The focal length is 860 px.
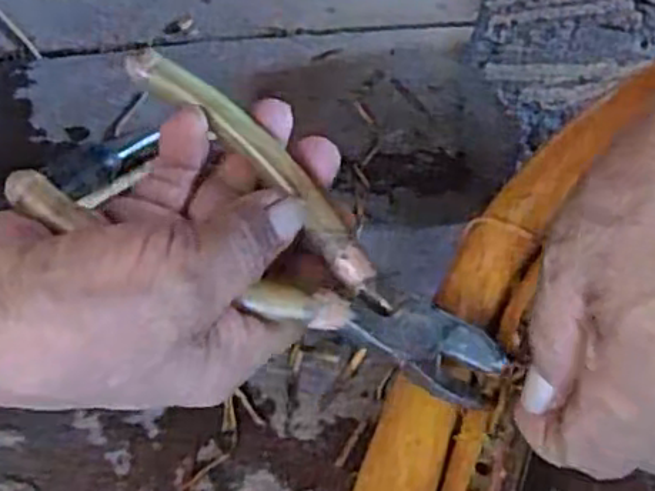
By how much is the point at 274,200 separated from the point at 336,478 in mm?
105

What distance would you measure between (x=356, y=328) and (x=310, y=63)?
0.18 metres

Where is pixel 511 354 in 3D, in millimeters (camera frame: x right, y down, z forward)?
(62, 37, 292)

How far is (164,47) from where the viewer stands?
16.30 inches

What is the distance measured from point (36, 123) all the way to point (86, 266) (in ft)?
0.54

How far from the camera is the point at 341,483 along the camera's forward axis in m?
0.31

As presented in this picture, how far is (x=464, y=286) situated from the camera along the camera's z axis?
314 mm

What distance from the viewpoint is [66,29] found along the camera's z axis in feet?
1.36

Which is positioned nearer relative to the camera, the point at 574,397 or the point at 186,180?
the point at 574,397

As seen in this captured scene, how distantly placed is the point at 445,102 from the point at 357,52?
0.169 ft

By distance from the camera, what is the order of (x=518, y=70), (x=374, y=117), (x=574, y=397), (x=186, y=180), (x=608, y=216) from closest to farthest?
(x=608, y=216)
(x=574, y=397)
(x=186, y=180)
(x=518, y=70)
(x=374, y=117)

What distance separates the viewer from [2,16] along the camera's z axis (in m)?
0.41

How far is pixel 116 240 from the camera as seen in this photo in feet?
0.78

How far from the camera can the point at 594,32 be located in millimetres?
371

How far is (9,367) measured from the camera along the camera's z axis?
225mm

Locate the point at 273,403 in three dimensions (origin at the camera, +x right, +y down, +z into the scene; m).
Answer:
(-0.020, 0.058, 0.318)

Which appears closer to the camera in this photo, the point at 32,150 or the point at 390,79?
the point at 32,150

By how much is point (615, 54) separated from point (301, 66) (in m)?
0.14

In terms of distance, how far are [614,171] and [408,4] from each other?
0.841 feet

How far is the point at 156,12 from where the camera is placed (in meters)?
0.43

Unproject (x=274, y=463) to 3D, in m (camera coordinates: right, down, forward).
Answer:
(-0.019, 0.078, 0.307)

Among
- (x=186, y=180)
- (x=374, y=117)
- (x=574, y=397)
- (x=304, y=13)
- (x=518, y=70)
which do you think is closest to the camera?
(x=574, y=397)

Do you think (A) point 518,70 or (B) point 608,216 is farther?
(A) point 518,70
